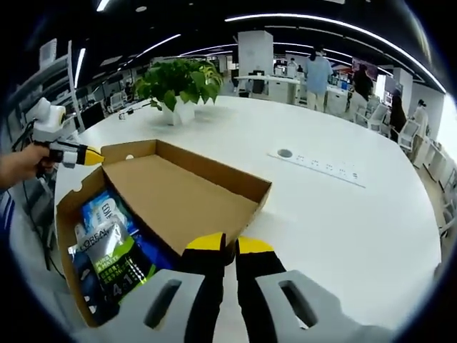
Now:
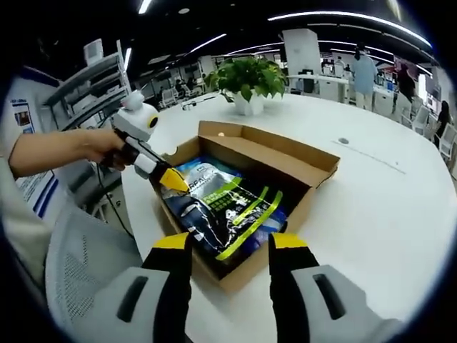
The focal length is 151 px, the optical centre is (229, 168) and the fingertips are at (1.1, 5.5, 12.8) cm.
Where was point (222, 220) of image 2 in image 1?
[110, 297]
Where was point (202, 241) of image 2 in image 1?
[95, 314]
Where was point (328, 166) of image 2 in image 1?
[258, 194]
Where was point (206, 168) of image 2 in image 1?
[109, 209]
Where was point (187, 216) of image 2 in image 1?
[85, 280]
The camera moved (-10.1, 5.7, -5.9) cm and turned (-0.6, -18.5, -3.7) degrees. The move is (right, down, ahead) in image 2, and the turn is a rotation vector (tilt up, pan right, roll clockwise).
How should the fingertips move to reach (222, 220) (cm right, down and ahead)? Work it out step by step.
Match in image 1: (110, 297)
Lens distortion: too large to triangulate
Estimated depth ≈ 18.0 cm
Right of the camera ≈ -0.9 cm
Down from the camera ≈ 6.5 cm
From the fingertips = (right, down, depth) - fingertips = (-0.9, 6.5, 18.0) - (1.1, 5.5, 12.8) = (-2.0, 1.0, 5.2) cm
Between the fingers? no
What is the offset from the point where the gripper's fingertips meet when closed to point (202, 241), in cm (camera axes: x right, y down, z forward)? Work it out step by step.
Match in image 1: (95, 314)
Lens distortion: too large to triangulate
Estimated depth ≈ 16.1 cm
Right of the camera ≈ -3.2 cm
Down from the camera ≈ 8.5 cm
From the fingertips = (right, down, depth) - fingertips = (-3.2, 8.5, 16.1) - (1.1, 5.5, 12.8) = (-4.3, 3.0, 3.3) cm
Between the fingers? no
